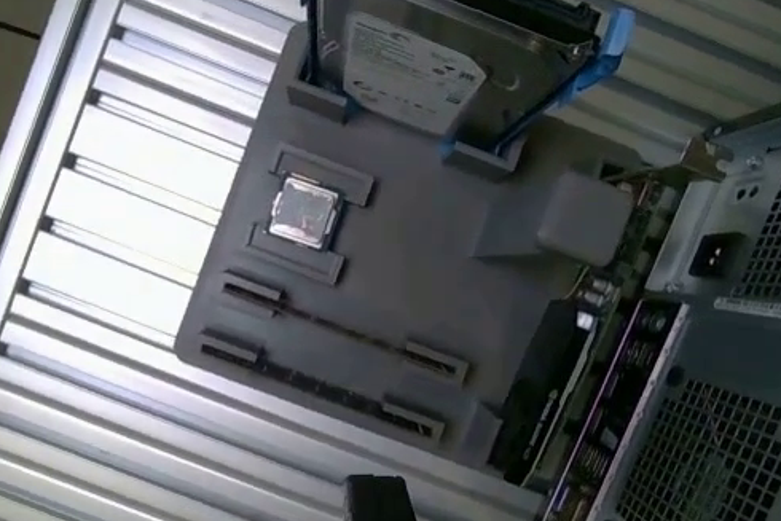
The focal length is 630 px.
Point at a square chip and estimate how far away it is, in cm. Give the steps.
Position in the image: (303, 215)
Opposite edges: (275, 201), (334, 222)
Size in pixels = sqrt((334 - 275)^2 + (222 - 201)^2) = 63 px
Physical size: about 3.4 cm
Depth = focal length * physical size / size in pixels = 630 * 3.4 / 63 = 34.0 cm
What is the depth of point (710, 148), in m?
0.242
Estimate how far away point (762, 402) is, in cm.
24.2
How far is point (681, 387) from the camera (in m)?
0.294
